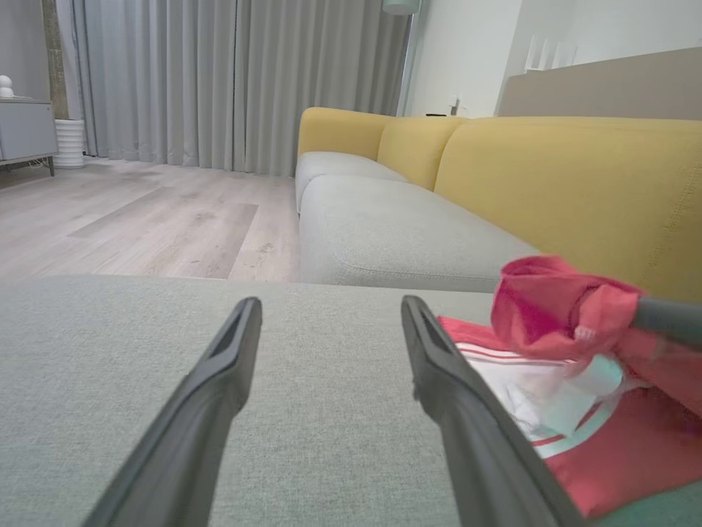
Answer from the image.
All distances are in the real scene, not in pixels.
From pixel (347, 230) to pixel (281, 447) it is 62 cm.
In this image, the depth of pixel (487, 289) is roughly 69 cm.
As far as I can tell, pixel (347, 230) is 81 cm from the camera.
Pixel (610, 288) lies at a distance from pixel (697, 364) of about 6 cm.
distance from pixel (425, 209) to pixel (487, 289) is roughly 41 cm
